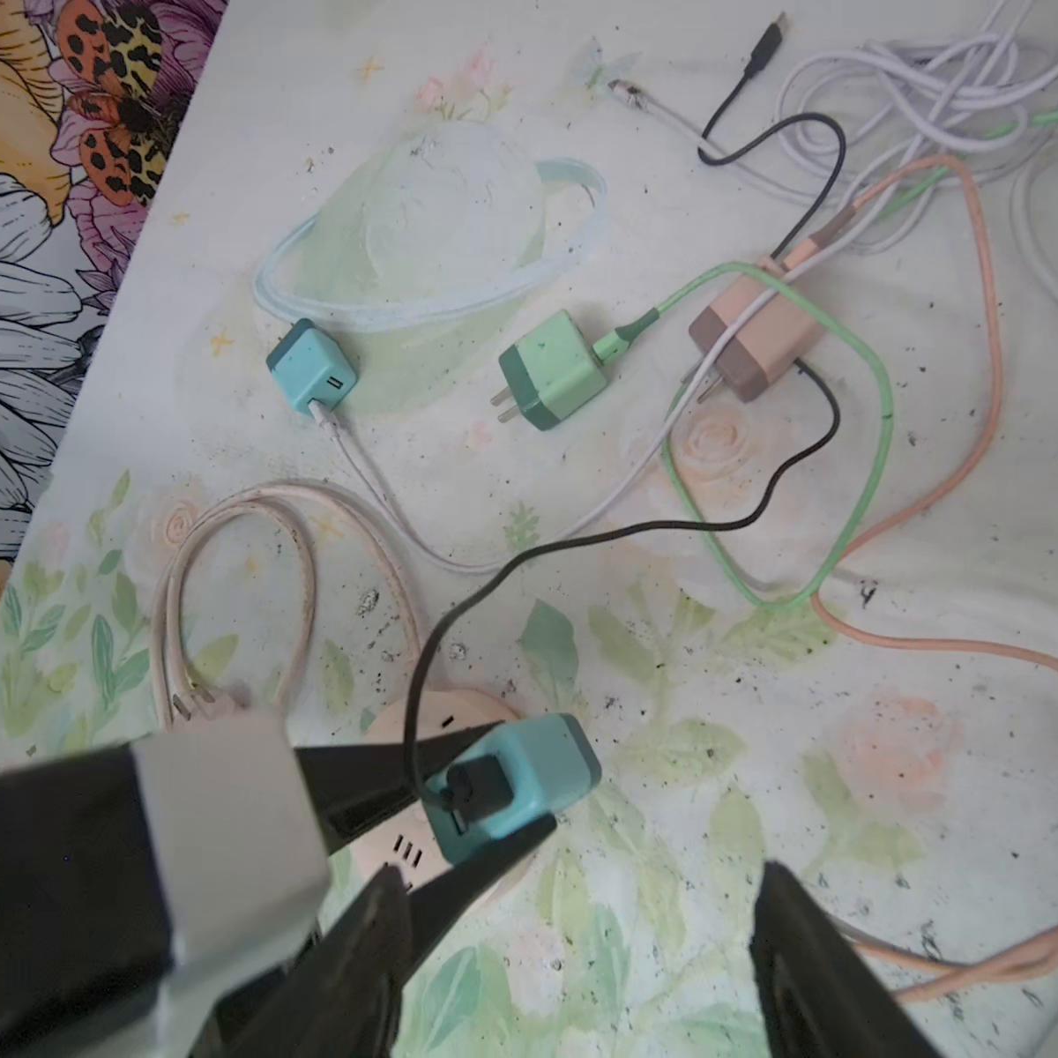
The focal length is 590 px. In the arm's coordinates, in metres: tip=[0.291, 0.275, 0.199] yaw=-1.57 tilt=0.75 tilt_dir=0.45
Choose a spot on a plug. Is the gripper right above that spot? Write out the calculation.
Plug: at (529, 778)
Going straight down, the gripper lands at: (734, 758)
Gap right in the picture ≈ -0.039 m
Gap up in the picture ≈ 0.006 m, after correcting for the viewing angle (in raw pixels, the point is below the landing spot)
Picture right, in the arm's axes = (cos(yaw), sin(yaw)) = (cos(-1.57), sin(-1.57)) = (0.001, -1.000)
Picture up, in the arm's axes = (-sin(yaw), cos(yaw)) = (1.000, 0.001)
Move = gap right * picture right + gap up * picture up = -0.039 * (0.001, -1.000) + 0.006 * (1.000, 0.001) = (0.006, 0.039) m
Goal = tip + move = (0.291, 0.275) + (0.006, 0.039) = (0.297, 0.314) m
Distance to move = sqrt(0.006^2 + 0.039^2) = 0.039 m
Lined up (within 0.02 m)? 0.039 >= 0.02, so no
